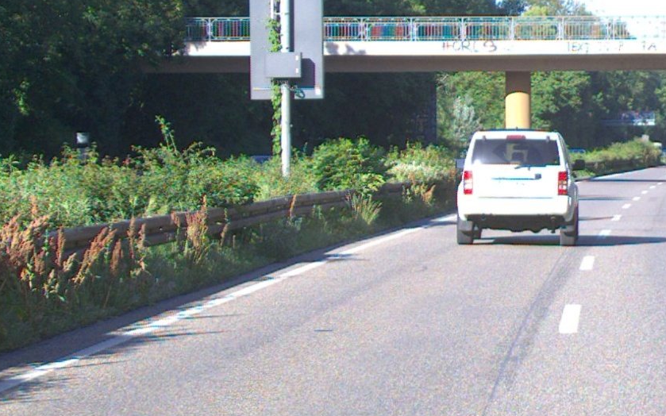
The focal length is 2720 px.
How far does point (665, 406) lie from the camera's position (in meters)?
15.9

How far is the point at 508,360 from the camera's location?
19094 millimetres

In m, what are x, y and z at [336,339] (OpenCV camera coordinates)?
(0.03, 0.98, 20.53)

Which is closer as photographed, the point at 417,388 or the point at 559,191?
the point at 417,388

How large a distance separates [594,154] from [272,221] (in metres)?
6.31

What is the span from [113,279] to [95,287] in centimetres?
100

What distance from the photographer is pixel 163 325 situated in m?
22.0

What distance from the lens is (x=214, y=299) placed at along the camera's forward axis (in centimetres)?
2564

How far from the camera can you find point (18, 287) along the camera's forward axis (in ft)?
64.5

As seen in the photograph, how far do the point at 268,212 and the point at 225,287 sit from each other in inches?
339

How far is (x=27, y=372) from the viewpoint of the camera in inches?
696

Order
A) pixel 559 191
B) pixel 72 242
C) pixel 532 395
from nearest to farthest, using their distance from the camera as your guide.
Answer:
1. pixel 532 395
2. pixel 72 242
3. pixel 559 191

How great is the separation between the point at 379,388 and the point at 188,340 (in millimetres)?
3671

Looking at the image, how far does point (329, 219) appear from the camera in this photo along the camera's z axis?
4103 centimetres

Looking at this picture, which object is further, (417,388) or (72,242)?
(72,242)

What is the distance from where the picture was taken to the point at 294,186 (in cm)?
4031

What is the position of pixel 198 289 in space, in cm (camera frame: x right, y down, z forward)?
(-132, 80, 2701)

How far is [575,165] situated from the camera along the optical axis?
40286 millimetres

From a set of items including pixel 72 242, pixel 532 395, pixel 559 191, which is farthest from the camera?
pixel 559 191

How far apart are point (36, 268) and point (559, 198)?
21144mm

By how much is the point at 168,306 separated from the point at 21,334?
189 inches

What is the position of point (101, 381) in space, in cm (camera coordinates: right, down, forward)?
(-144, 107, 1703)

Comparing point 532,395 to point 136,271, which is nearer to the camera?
point 532,395
